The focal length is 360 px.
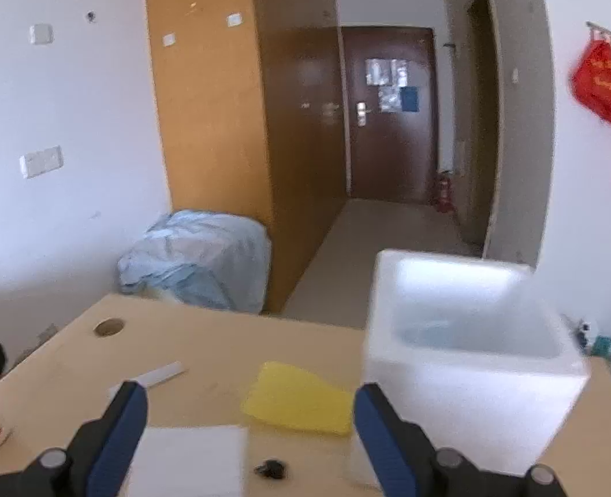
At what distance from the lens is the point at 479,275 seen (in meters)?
0.336

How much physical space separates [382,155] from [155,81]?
2.751 meters

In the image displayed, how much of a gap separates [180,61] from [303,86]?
2.746 ft

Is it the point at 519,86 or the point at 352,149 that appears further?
the point at 352,149

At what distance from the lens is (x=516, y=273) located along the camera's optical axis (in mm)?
319

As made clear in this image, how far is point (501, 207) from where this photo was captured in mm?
1880

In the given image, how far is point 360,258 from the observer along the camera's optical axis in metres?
2.558

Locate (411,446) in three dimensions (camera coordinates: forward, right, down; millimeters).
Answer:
(77, 29, 49)

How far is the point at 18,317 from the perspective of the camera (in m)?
0.918

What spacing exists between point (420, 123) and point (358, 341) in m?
3.614

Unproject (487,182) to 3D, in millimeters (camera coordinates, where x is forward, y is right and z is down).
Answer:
(2531, 1455, -553)

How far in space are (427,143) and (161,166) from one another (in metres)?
2.911

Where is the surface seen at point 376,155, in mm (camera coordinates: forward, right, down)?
(3805, 801, -1034)

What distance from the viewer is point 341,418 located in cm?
32.8

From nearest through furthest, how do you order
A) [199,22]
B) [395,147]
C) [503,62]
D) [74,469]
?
[74,469], [199,22], [503,62], [395,147]

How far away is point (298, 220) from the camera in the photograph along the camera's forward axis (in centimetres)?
211.5

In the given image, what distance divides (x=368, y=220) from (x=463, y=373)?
321.7 centimetres

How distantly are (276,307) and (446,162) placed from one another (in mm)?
2782

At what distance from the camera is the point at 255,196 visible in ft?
5.476

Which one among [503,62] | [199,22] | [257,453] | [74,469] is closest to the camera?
[74,469]

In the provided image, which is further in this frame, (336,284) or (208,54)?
(336,284)

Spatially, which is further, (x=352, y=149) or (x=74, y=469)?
(x=352, y=149)

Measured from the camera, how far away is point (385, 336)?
233 mm
